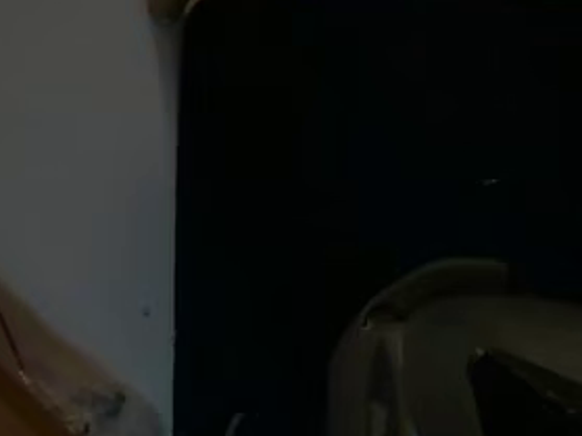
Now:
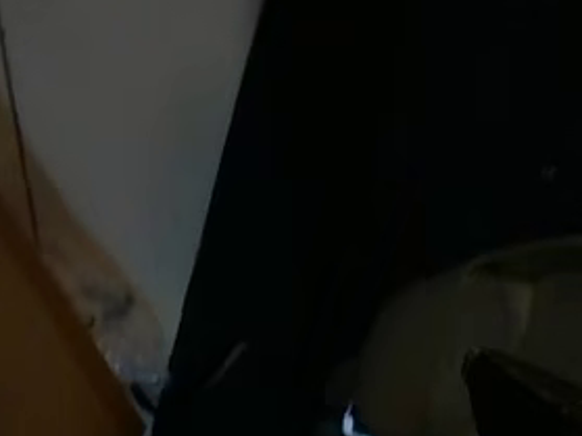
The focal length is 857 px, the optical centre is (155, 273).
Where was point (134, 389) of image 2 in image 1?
out of view
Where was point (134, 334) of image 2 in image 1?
[130, 430]
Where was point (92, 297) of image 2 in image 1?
[83, 404]
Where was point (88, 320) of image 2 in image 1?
[82, 427]
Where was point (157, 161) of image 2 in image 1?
[116, 259]
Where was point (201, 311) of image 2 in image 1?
[191, 393]
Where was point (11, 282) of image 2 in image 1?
out of view
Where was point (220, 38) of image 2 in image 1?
[149, 130]
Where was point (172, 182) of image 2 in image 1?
[135, 275]
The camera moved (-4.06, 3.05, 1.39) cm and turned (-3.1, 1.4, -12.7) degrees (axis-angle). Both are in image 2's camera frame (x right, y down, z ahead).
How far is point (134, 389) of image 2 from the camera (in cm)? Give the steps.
Match in image 1: out of view, so can't triangulate
Estimated depth ≈ 66.2 cm
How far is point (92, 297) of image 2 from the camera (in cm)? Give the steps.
Match in image 1: (83, 404)
Lens distortion: small
Corrected for the turn = (83, 404) rotated by (3.1, -1.4, 12.7) degrees = (41, 336)
Shift in x = 41 - 92 = -51 px
Pixels from centre = 41 - 155 = -114 px
Depth = (focal length * move right - pixels from centre * move ahead) / shift = (857 * (-4.06) - (-114) * 1.39) / (-51) = (-3479.42 - (-158.46)) / (-51) = -3320.96 / (-51) = 65.1 cm
